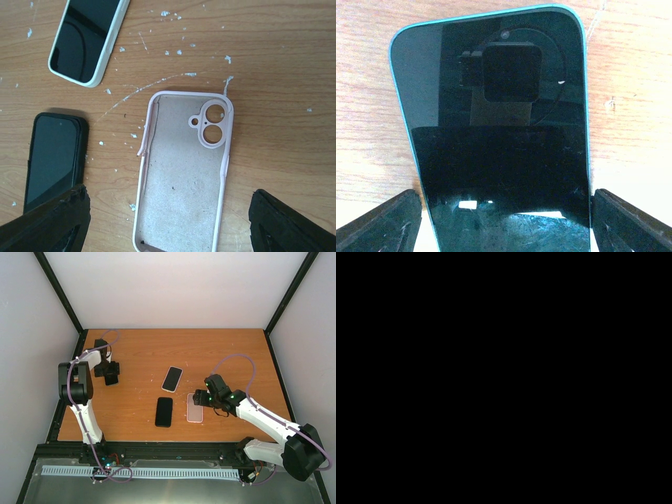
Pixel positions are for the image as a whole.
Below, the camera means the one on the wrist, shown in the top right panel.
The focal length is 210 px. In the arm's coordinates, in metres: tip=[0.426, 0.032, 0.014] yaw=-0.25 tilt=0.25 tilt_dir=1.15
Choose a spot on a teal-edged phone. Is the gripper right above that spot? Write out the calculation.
Teal-edged phone: pixel (494, 105)
Going straight down, the gripper lands at: (505, 201)
Gap right in the image ≈ -0.004 m
Gap up in the image ≈ 0.045 m
Image right, in the arm's axes = (cos(yaw), sin(yaw)) = (cos(-0.25), sin(-0.25)) = (0.969, -0.247)
Image up, in the arm's axes = (-sin(yaw), cos(yaw)) = (0.247, 0.969)
Move = gap right × image right + gap up × image up = -0.004 × (0.969, -0.247) + 0.045 × (0.247, 0.969) = (0.007, 0.045) m
New position = tip + move = (0.426, 0.032) + (0.007, 0.045) = (0.433, 0.077) m
Distance to move = √(0.007² + 0.045²) = 0.046 m
Lined up (within 0.02 m)? 0.046 ≥ 0.02, so no
